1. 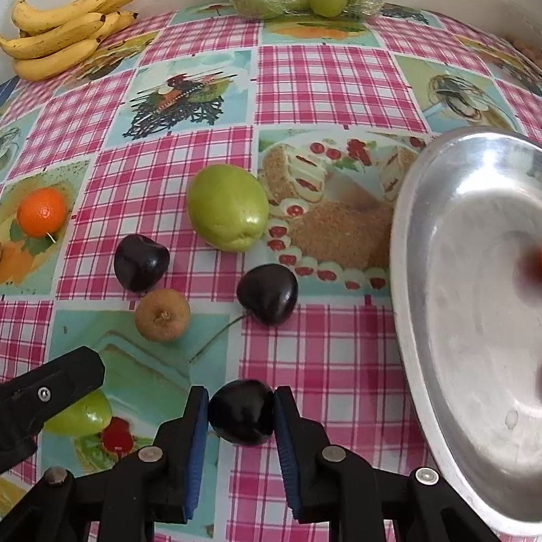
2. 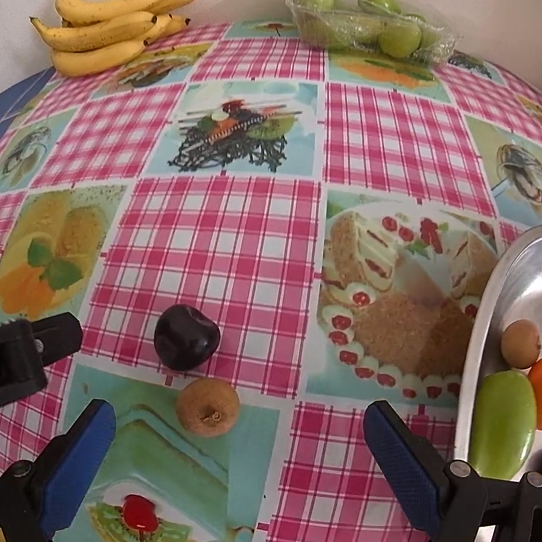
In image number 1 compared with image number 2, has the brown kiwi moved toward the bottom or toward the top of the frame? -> Toward the top
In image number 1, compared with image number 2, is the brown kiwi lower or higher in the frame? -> Higher
